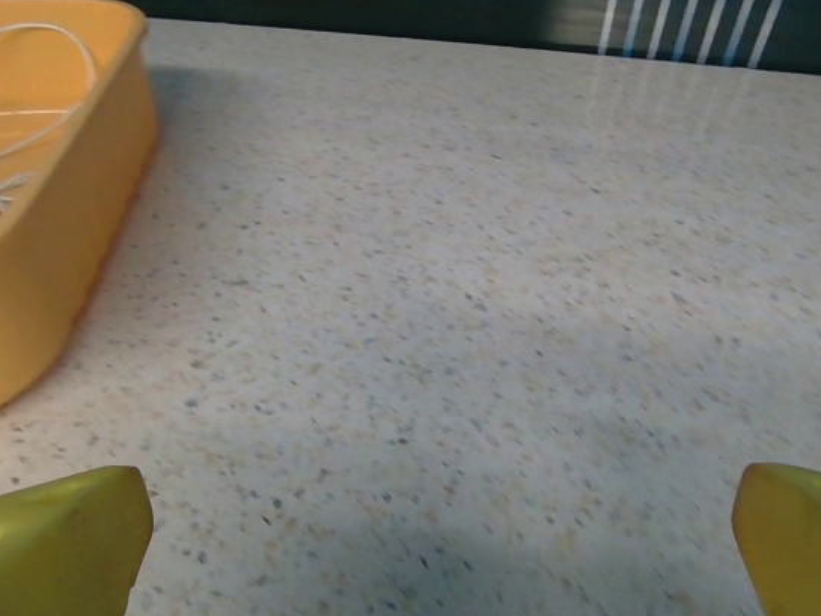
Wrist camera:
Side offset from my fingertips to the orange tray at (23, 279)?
left by 13 cm
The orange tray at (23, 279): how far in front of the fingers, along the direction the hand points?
9 cm
